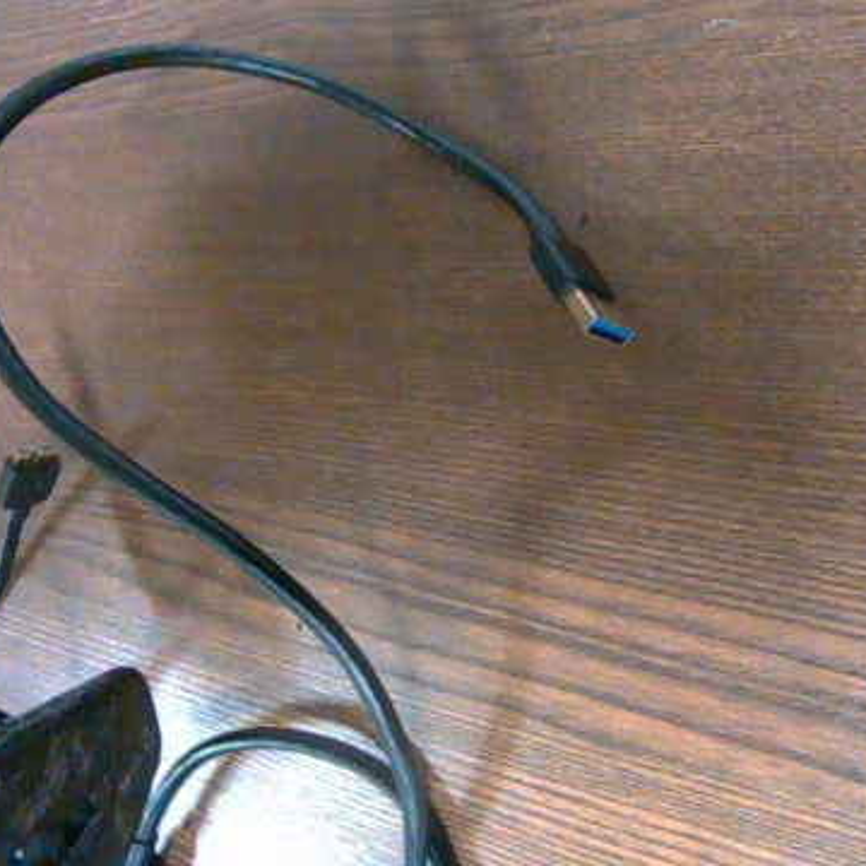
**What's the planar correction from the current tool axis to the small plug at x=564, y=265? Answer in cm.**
right: 0.5, up: 2.8

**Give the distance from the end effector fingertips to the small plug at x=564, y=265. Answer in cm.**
12.3

